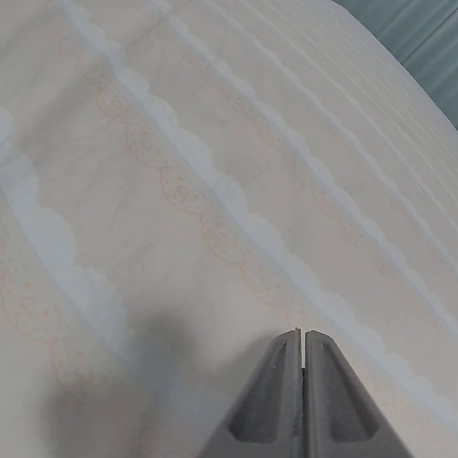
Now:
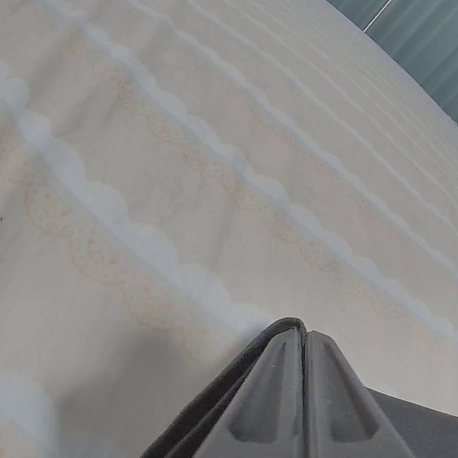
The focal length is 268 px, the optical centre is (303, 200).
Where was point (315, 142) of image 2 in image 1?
[317, 278]
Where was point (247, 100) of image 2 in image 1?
[207, 207]
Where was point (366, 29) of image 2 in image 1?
[404, 61]
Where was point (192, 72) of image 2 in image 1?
[117, 154]
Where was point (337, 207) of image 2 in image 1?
hidden
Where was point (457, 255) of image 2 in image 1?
out of view
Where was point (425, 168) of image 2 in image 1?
out of view
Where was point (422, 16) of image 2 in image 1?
out of view
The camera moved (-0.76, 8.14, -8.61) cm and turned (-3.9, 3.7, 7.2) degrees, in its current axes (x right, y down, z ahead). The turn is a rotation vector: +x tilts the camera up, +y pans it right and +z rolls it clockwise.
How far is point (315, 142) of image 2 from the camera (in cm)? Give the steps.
In image 1: (317, 278)
Lens distortion: small
With the camera's turn undone = (317, 278) rotated by (3.9, -3.7, -7.2) degrees = (308, 257)
Disparity in y = 257 − 142 = 115 px
Pixels from centre = 257 − 200 = 57 px
Depth = (focal length × move down − pixels from centre × move ahead) ÷ disparity = (268 × 8.14 − 57 × (-8.61)) ÷ 115 = (2181.52 − (-490.77)) ÷ 115 = 2672.29 ÷ 115 = 23.2 cm
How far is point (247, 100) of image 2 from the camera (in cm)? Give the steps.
In image 1: (207, 207)
Lens distortion: too large to triangulate
Depth ≈ 20.5 cm
